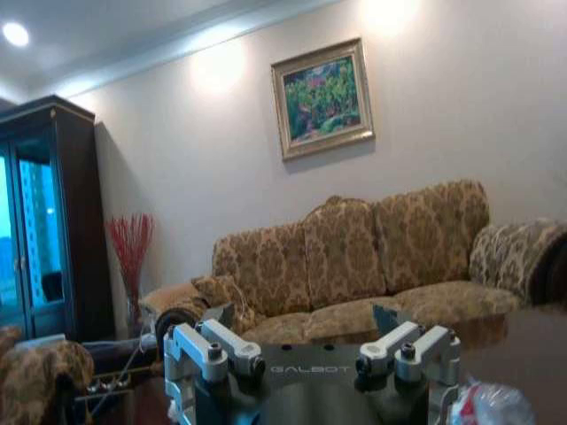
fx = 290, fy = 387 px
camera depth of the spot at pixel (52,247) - 95 in
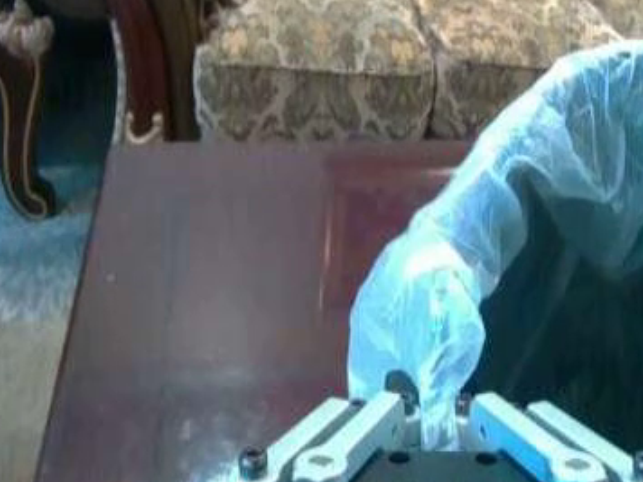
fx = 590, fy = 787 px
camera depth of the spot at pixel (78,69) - 54 in
